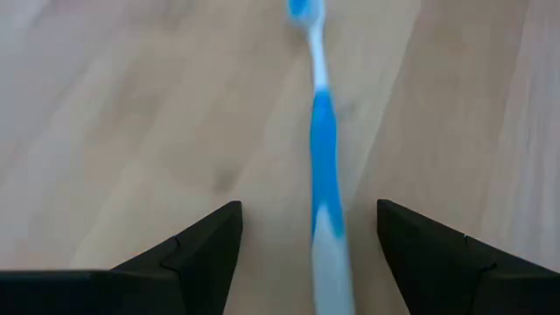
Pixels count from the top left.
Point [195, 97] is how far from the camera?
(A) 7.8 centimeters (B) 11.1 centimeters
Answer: (B)
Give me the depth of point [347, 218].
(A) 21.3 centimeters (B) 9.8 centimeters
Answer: (B)
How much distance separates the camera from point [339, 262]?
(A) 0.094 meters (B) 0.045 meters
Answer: (A)
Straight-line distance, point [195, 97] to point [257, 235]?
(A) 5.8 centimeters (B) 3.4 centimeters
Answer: (A)
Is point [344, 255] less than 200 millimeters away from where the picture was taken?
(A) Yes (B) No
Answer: (A)
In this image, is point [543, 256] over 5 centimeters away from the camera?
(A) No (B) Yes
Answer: (B)
